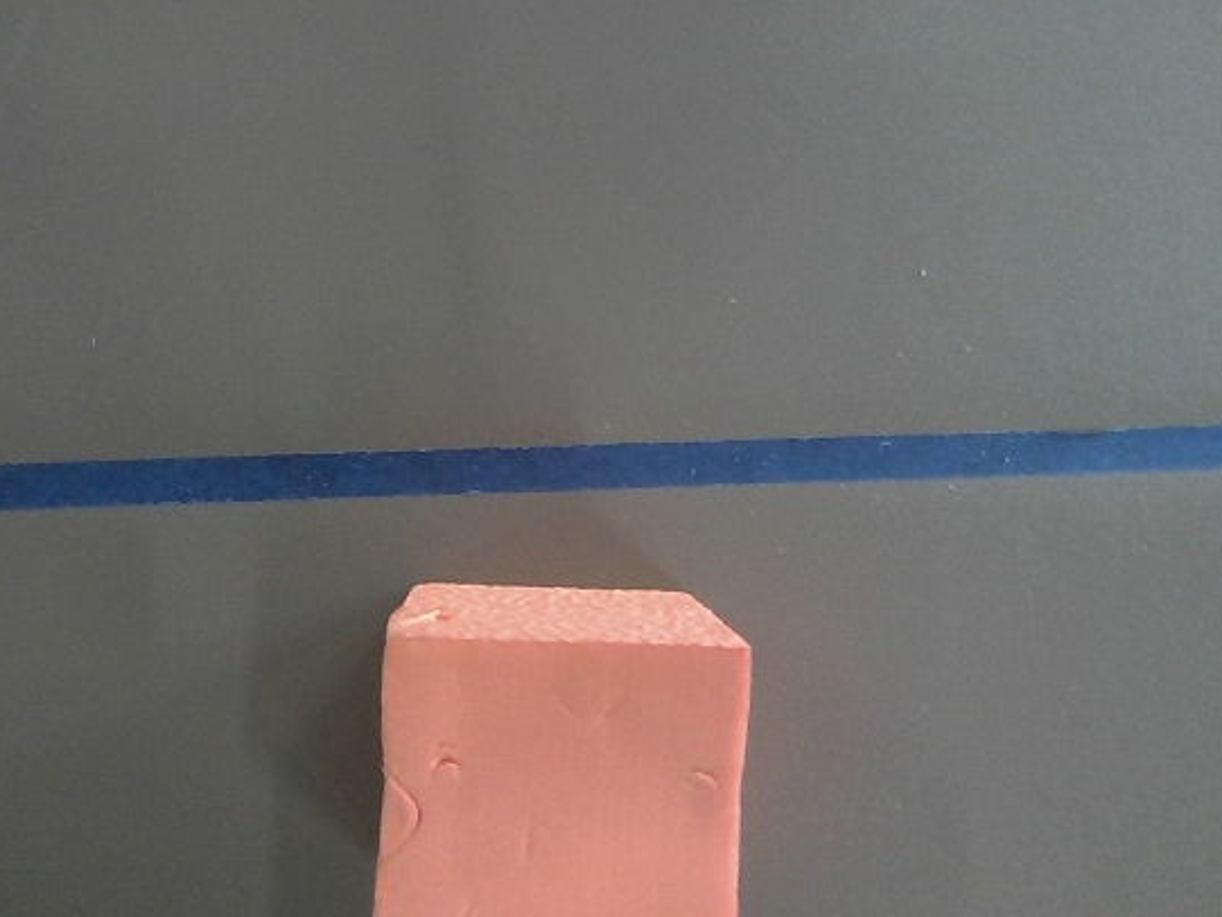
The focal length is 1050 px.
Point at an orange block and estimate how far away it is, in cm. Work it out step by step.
Pixel: (563, 726)
Endpoints: (384, 749), (741, 760)
Apparent size = sqrt((741 - 384)^2 + (760 - 749)^2) = 357 px
True size: about 5.7 cm
Depth = focal length * true size / apparent size = 1050 * 5.7 / 357 = 16.8 cm
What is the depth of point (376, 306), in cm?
22.7
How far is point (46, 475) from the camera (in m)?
0.22
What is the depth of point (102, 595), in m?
0.22
